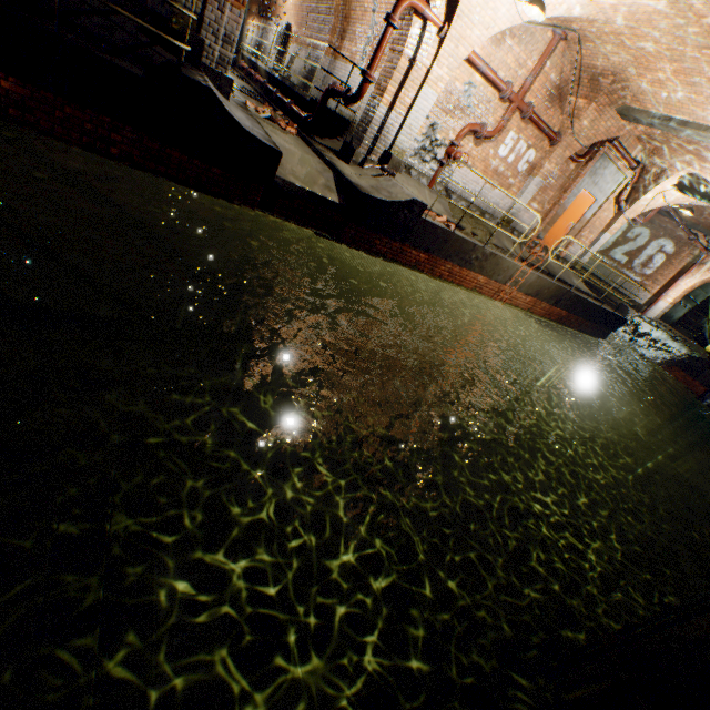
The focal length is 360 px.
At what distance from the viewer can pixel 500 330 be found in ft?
40.6

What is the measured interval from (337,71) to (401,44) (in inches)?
202

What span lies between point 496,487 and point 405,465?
3.21 m

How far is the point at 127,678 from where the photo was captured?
4.20 metres

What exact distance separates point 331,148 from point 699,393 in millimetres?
19587

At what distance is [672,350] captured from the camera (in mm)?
17516

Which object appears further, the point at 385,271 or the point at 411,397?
the point at 411,397

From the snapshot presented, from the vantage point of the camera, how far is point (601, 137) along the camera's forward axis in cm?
1036

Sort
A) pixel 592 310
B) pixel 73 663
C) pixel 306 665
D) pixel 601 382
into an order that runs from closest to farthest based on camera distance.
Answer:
1. pixel 73 663
2. pixel 306 665
3. pixel 592 310
4. pixel 601 382

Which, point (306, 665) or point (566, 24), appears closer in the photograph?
point (306, 665)

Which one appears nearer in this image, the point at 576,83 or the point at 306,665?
the point at 306,665

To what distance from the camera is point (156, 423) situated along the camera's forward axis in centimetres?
672

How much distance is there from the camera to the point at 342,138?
10883mm

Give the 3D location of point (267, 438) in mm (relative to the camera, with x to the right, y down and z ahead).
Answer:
(-1896, 1824, 7730)

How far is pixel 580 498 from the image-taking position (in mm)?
12711

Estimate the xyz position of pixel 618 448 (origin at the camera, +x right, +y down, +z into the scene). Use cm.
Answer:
(1299, 462, 1750)

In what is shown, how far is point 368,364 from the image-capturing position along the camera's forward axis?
35.0 ft

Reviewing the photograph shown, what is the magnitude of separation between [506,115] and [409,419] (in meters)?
8.74

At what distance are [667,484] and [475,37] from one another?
19485 millimetres

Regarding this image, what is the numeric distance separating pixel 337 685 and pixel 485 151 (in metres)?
12.3

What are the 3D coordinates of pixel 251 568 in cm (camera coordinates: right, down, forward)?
(-172, 355, 590)

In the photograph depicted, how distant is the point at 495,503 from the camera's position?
10.2m

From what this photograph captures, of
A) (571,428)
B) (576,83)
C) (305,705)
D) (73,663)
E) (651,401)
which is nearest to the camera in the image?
(73,663)
